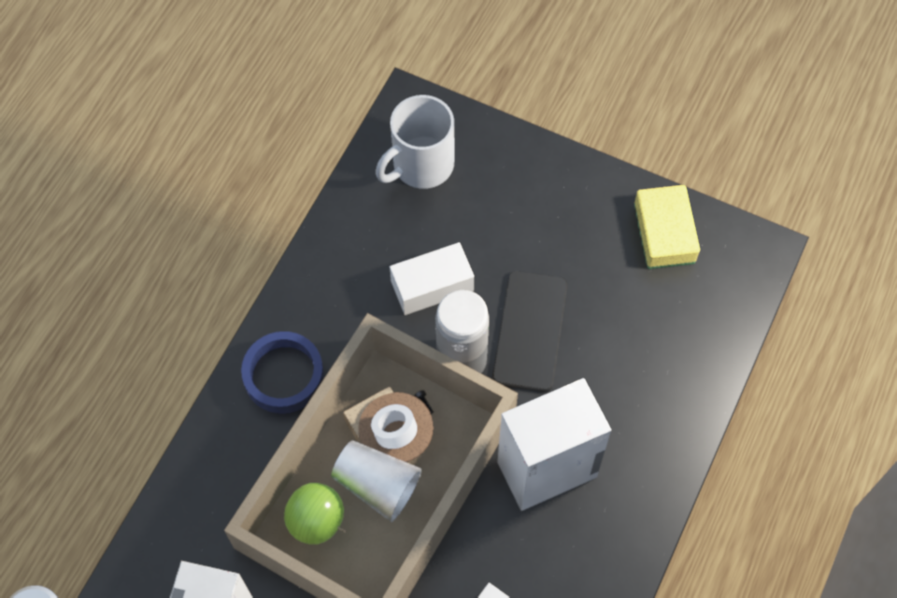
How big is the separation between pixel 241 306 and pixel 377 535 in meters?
1.104

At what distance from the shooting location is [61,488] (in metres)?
2.503

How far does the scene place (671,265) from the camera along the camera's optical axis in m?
1.760

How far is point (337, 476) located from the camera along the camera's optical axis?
1.585 metres

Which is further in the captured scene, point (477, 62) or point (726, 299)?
point (477, 62)

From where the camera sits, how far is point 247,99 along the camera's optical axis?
9.315 feet

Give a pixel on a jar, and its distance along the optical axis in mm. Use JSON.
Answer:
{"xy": [462, 329], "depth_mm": 1573}

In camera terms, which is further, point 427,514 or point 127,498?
point 127,498

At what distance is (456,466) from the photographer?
165.3cm

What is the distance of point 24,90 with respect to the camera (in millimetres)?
2851

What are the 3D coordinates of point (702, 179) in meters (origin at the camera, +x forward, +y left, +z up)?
(2.757, -0.493, 0.232)

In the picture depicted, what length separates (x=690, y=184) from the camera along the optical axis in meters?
2.753

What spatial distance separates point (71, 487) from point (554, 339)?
1155 millimetres

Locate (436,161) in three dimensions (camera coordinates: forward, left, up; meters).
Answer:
(1.758, 0.014, 0.171)

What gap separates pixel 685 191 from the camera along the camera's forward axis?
176.6 centimetres

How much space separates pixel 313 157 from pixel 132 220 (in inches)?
14.58

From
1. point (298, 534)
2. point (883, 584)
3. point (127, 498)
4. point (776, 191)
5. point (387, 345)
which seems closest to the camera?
point (298, 534)

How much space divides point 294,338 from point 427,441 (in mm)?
210
